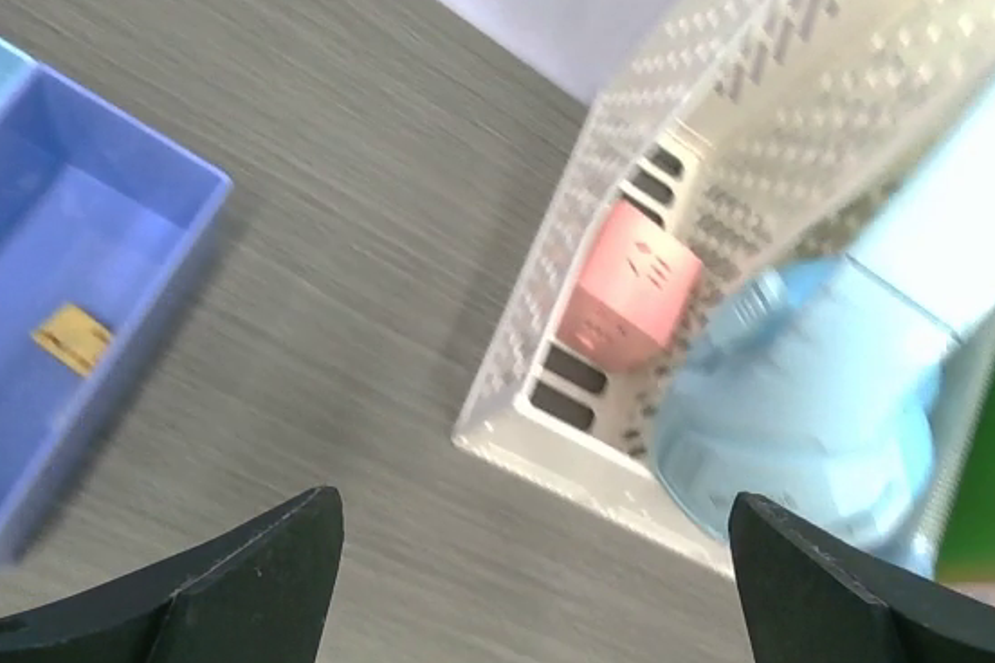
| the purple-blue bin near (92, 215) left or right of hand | left |
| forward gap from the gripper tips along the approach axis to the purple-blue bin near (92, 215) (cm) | 19.1 |
